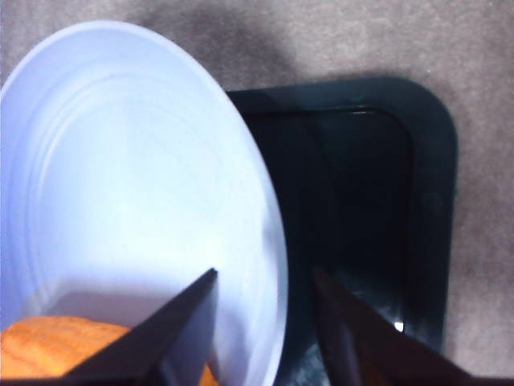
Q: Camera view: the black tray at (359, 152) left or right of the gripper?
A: right
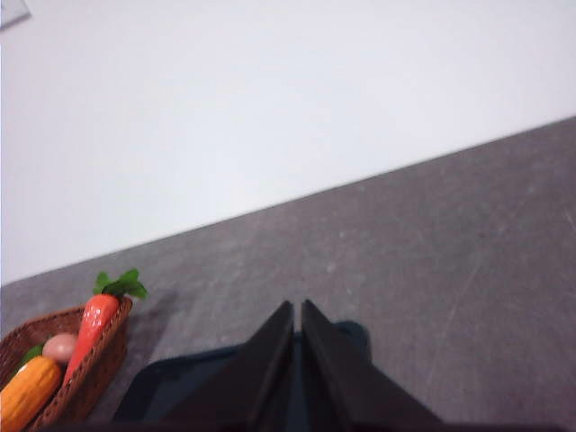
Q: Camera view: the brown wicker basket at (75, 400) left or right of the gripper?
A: left
